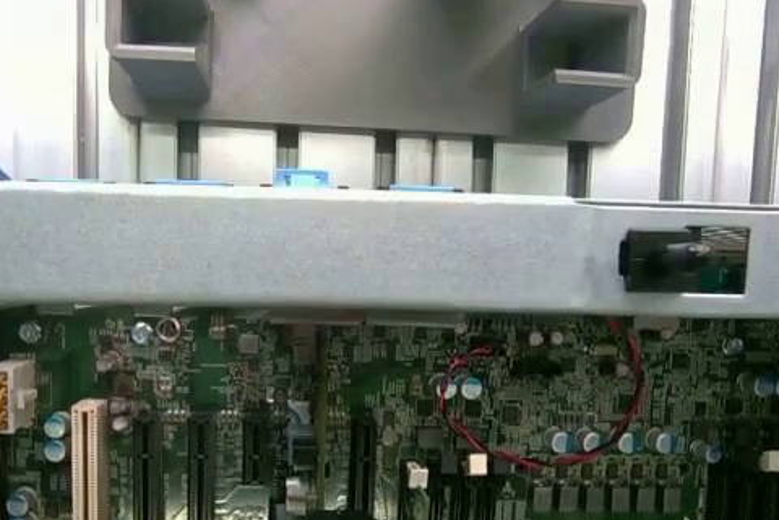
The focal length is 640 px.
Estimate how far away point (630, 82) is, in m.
0.216
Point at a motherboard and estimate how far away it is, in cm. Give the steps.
Position in the image: (179, 450)
Opposite edges: (7, 466), (704, 482)
Apparent size = √((704 - 7)² + (482 - 466)²) = 697 px
True size ≈ 27.4 cm
Distance from the camera = focal length × true size / apparent size = 640 × 27.4 / 697 = 25.2 cm
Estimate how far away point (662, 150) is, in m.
0.263
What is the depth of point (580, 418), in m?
0.249
